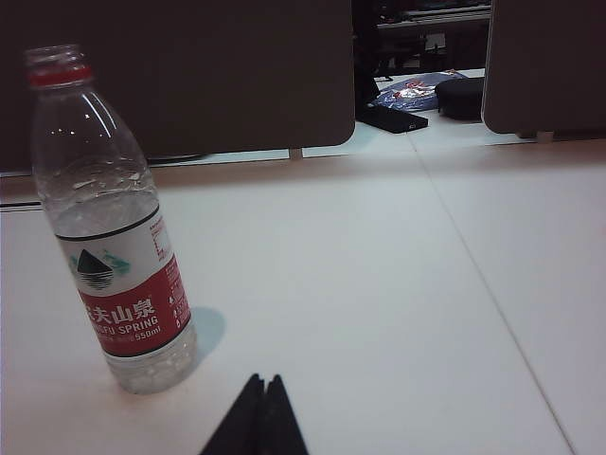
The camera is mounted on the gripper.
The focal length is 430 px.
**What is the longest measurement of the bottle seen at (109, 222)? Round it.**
22 centimetres

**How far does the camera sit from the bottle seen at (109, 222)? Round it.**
24 centimetres

